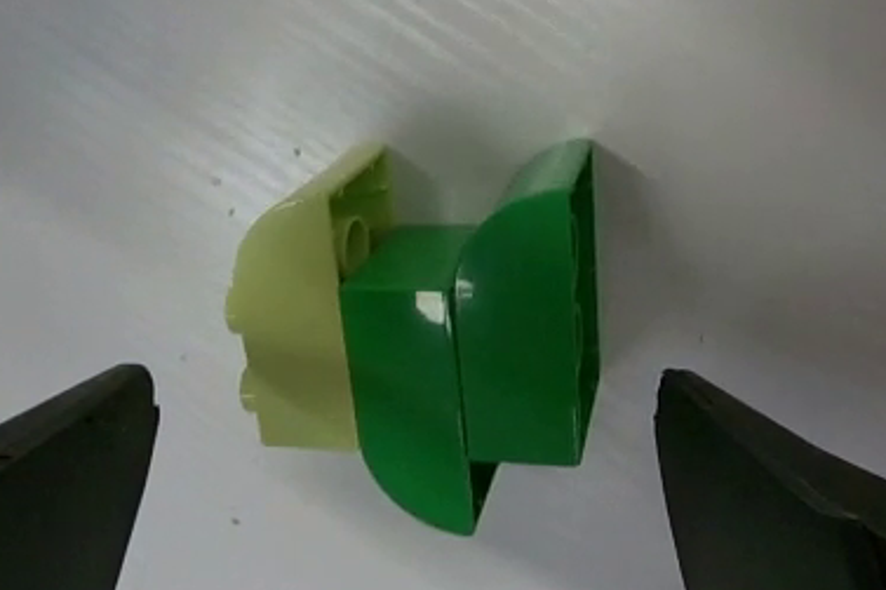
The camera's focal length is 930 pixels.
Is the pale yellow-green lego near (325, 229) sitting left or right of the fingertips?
left
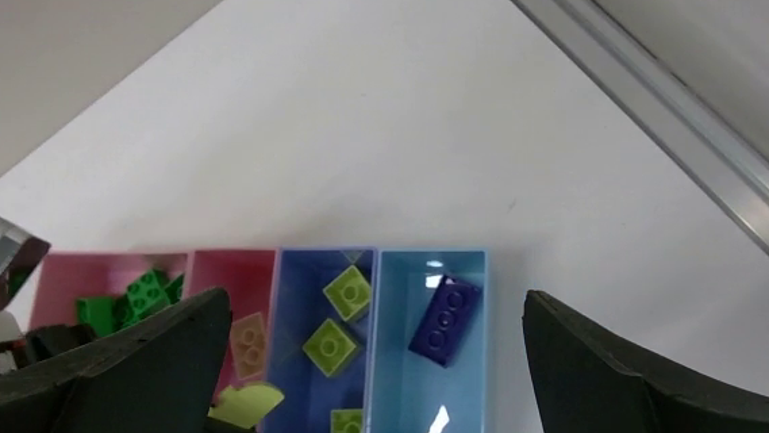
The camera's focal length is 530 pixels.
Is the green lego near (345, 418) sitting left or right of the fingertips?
left
